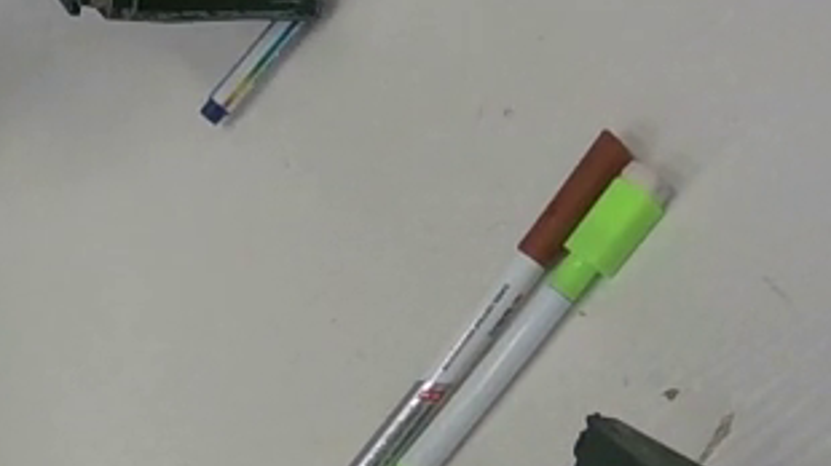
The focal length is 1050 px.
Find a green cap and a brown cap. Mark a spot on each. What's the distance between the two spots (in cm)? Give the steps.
Green cap: at (620, 220), depth ≈ 27.9 cm
Brown cap: at (596, 172), depth ≈ 29.0 cm
Gap across the image ≈ 1.5 cm
Depth gap = 29.0 - 27.9 = 1.1 cm
Distance = √(gap across the image² + depth gap²) = √(1.5² + 1.1²) = 1.9 cm
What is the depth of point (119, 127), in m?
0.46
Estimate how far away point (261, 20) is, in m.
0.39
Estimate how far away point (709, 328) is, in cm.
26.5
